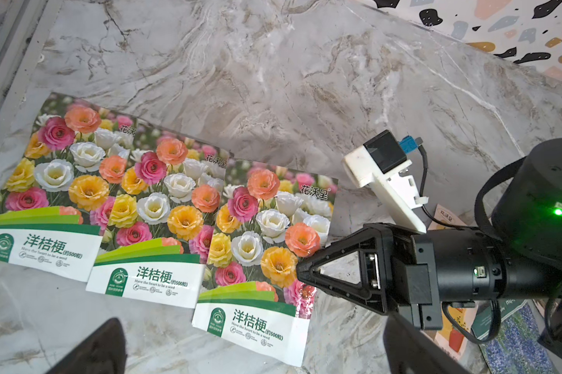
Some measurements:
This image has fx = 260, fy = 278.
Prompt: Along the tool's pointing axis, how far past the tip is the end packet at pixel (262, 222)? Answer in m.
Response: Roughly 0.166 m

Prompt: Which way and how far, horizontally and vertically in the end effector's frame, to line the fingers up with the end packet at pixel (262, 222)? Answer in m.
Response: Right: 0.007 m, then down: 0.072 m

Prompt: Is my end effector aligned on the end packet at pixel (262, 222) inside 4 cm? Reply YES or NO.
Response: NO

